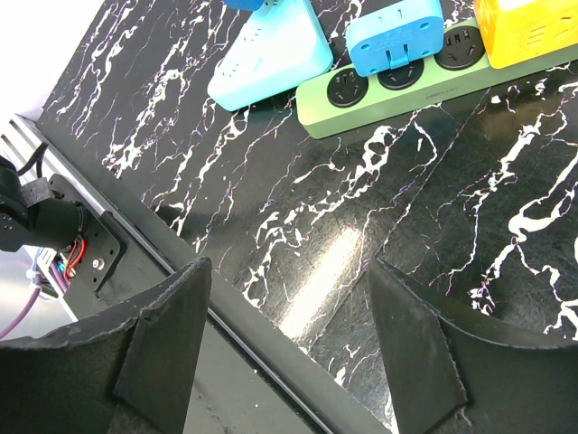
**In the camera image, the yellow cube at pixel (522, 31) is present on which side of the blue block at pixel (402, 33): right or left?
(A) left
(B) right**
B

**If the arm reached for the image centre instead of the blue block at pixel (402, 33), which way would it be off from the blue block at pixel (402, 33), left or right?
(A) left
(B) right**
A

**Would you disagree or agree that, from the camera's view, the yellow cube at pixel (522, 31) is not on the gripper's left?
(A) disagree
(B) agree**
B

